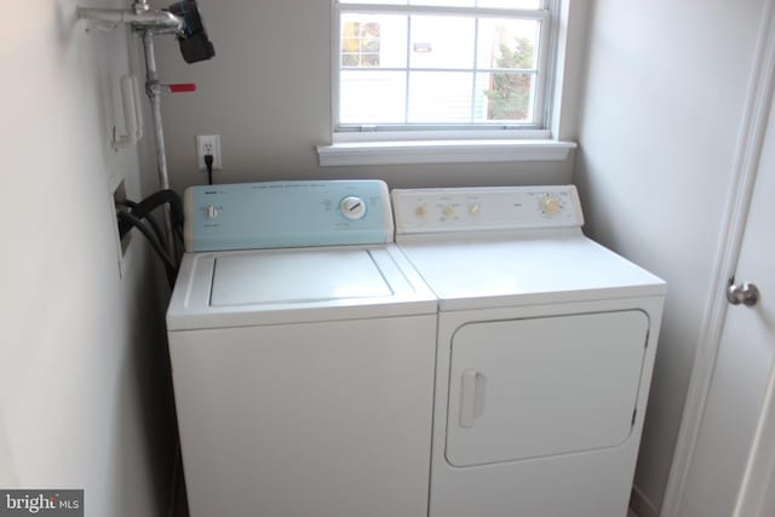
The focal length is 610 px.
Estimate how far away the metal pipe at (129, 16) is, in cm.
135.8
